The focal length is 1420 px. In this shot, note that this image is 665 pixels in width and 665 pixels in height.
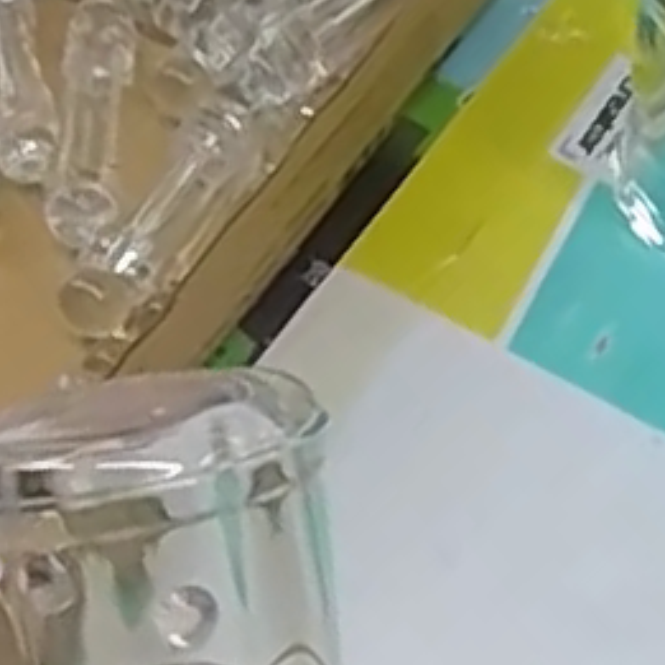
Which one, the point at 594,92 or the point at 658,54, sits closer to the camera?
the point at 658,54

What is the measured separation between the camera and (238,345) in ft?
1.387

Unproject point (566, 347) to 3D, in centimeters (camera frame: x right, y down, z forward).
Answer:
(6.8, 0.5, 41.3)

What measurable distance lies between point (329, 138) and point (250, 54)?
4.6 centimetres

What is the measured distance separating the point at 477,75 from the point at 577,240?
0.073 meters

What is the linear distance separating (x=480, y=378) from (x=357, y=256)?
0.058m

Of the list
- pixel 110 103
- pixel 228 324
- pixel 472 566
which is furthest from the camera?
pixel 110 103

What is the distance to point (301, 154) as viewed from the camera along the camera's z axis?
398mm

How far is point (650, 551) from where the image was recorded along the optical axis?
1.242ft

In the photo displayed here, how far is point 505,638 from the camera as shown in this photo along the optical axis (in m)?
0.368

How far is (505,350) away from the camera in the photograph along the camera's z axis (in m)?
0.413

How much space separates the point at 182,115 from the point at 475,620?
0.608 ft

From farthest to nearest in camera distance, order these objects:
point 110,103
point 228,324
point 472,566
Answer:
1. point 110,103
2. point 228,324
3. point 472,566

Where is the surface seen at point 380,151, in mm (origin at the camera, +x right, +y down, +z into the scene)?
(15, -58, 451)

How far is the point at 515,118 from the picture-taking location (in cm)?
45.6

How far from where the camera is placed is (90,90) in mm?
462

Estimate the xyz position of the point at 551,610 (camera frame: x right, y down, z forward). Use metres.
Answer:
(0.057, 0.071, 0.372)

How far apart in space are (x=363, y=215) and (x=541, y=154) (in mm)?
60

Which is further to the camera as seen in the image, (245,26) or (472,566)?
(245,26)

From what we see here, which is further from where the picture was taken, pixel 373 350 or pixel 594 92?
pixel 594 92

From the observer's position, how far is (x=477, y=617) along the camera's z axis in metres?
0.370

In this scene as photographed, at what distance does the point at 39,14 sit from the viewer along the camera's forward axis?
18.99 inches

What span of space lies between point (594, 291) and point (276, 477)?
0.261 m
